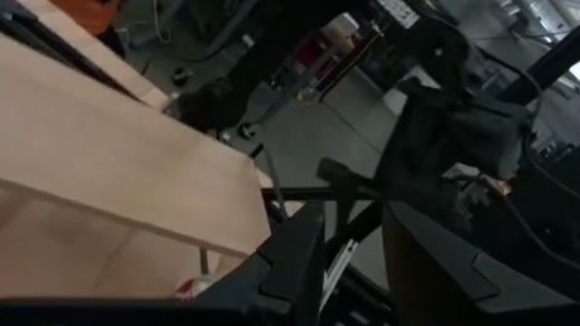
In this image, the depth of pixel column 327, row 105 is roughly 4.659 meters.
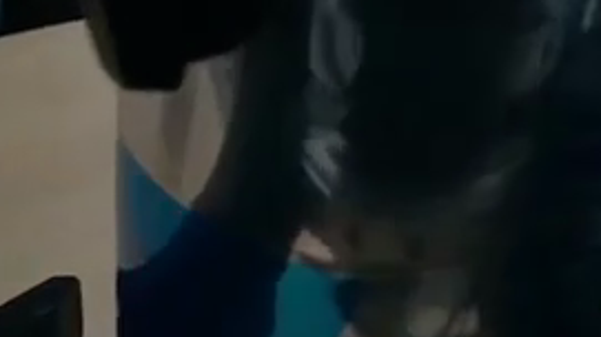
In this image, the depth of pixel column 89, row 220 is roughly 0.209 meters.
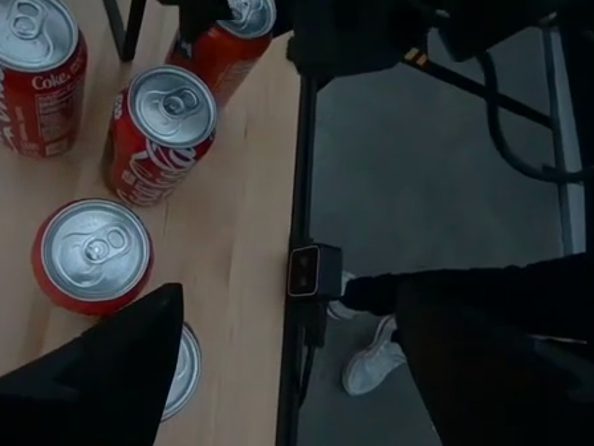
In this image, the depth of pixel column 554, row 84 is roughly 2.366 meters.
